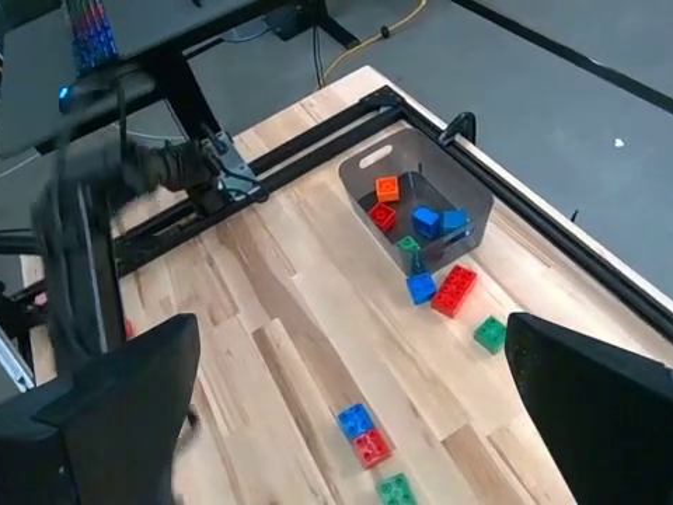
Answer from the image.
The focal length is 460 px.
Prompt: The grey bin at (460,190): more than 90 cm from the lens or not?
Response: Nope

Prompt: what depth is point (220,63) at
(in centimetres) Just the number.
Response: 262.8

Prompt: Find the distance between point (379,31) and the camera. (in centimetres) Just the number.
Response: 248.8

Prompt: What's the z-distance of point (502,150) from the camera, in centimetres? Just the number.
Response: 185.3

